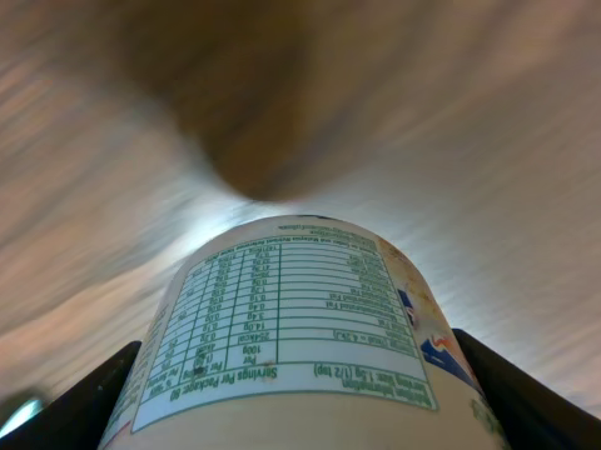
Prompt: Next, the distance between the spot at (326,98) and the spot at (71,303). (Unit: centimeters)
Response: Just about 12.8 centimeters.

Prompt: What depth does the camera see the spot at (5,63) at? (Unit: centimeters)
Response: Depth: 12.0 centimeters.

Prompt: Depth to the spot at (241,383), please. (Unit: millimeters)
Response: 61 millimeters or so.

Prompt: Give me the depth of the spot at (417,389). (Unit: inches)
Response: Looks like 2.5 inches.

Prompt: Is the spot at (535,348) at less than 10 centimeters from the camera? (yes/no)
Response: No

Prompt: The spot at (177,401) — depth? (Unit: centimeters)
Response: The camera is 6.1 centimeters from the spot at (177,401).

